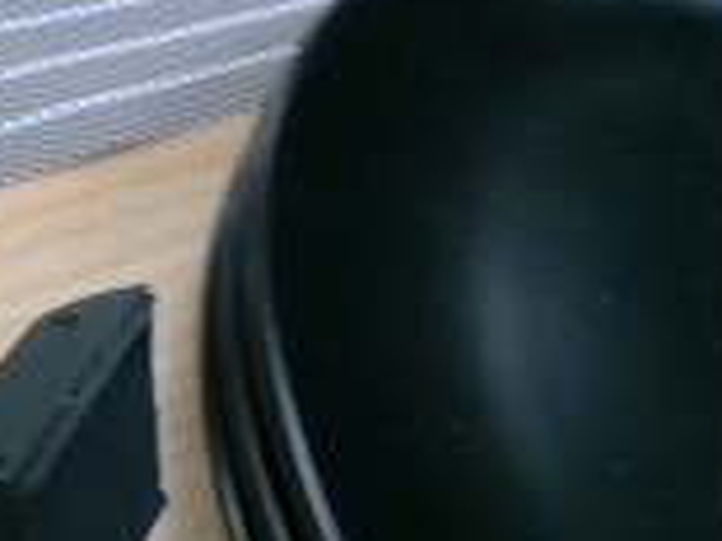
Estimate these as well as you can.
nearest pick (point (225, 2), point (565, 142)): point (565, 142)
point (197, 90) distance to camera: 21.8 centimetres
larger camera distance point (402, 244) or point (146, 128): point (146, 128)
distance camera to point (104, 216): 19.3 centimetres
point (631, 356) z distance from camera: 18.8 centimetres
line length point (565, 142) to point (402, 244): 4.8 centimetres
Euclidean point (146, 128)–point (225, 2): 4.6 centimetres
